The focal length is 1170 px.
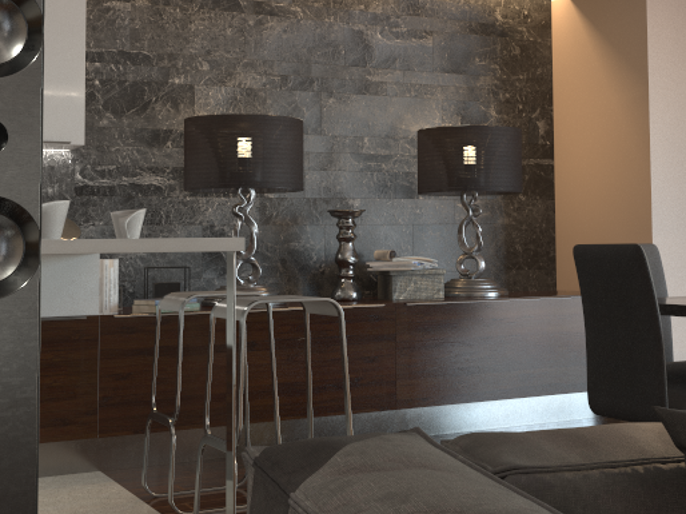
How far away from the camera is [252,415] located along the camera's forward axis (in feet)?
18.7

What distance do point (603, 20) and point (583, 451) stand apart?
5411 millimetres

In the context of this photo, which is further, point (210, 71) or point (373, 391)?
point (210, 71)

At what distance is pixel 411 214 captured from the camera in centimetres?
681

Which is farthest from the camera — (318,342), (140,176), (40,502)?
(140,176)

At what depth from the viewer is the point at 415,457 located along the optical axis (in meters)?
1.50

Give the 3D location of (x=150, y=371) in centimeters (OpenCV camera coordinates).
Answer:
(-85, 51, 552)

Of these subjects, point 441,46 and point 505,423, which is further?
point 441,46

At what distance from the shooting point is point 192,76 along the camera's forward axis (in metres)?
6.31

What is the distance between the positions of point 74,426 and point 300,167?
5.32 feet

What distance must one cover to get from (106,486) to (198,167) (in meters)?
1.59

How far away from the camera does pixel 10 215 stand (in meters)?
1.15

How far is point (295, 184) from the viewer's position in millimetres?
5942

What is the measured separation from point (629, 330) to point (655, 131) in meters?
2.99

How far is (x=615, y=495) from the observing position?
1604 millimetres

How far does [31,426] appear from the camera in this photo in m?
1.14

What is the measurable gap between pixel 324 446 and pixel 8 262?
0.58 m

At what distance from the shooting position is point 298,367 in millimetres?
5793

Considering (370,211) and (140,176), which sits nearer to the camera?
(140,176)

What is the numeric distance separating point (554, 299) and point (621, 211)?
0.68 meters

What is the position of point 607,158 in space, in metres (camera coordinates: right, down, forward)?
(1.53, -0.57, 6.67)

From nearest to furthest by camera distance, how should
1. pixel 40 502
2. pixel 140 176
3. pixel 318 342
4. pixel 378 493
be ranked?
1. pixel 378 493
2. pixel 40 502
3. pixel 318 342
4. pixel 140 176

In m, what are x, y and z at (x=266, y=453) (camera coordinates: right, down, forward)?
(-0.10, 0.27, 1.67)
